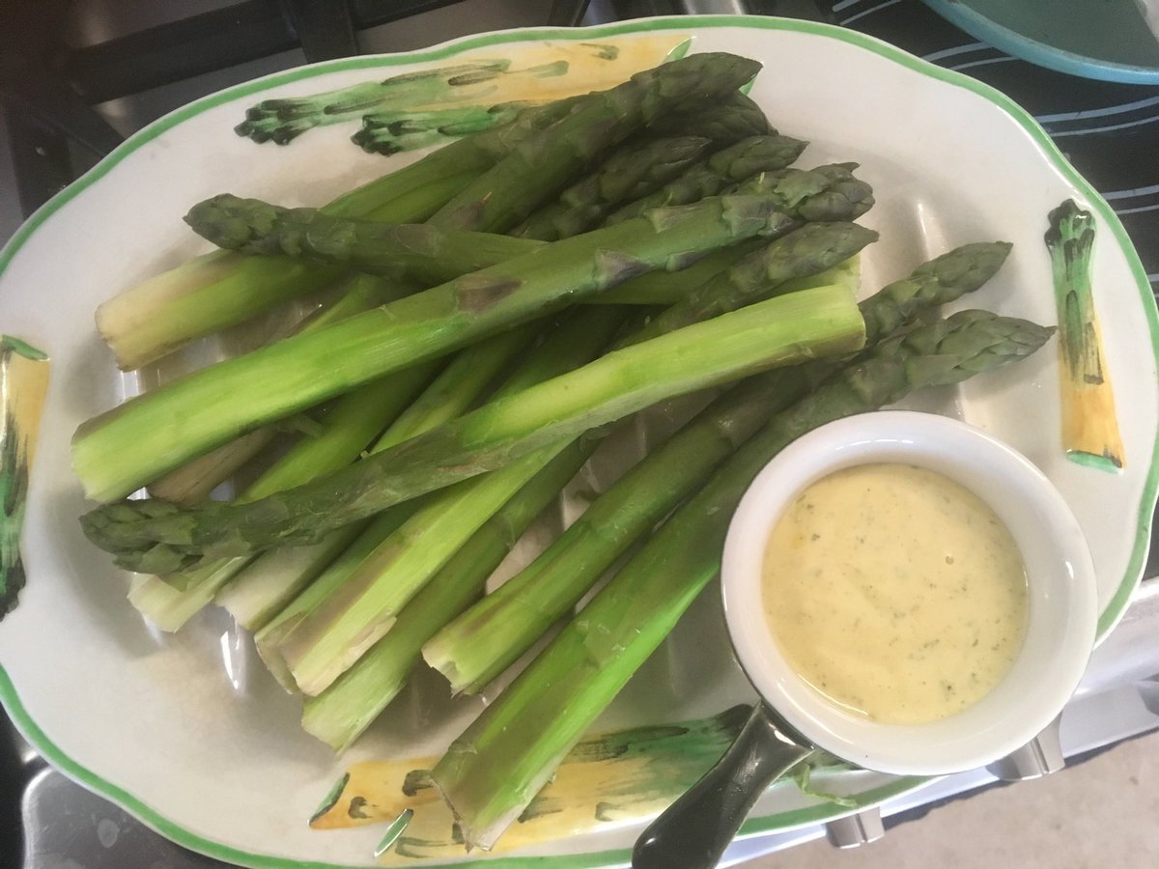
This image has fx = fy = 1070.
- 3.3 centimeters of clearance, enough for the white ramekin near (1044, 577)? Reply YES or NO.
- NO
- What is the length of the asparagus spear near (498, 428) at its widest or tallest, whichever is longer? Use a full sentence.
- The object referred to as the asparagus spear near (498, 428) is roughly 16.6 centimeters long.
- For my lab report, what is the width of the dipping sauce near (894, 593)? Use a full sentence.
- The estimated width of the dipping sauce near (894, 593) is 5.7 centimeters.
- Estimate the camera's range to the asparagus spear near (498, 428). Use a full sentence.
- Looking through the camera, the asparagus spear near (498, 428) is about 22.6 centimeters away.
